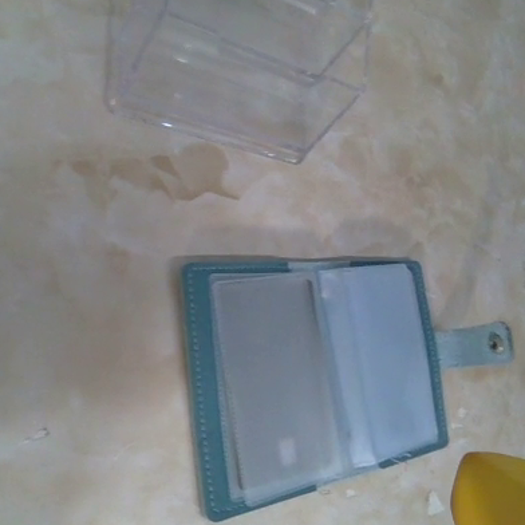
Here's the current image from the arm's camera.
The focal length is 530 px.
Would the gripper still be short of the holder seen at (x=316, y=389) after advancing 0.26 m in the direction it points? Reply YES or NO.
NO
Would a move to the left bring the gripper in line with the grey card seen at (x=268, y=389)? Reply YES or NO.
NO
how far do I still have to push forward to be even with the grey card seen at (x=268, y=389)
0.115 m forward.
If you want to line up with the holder seen at (x=316, y=389), is it a left or a right move?
Should be right.
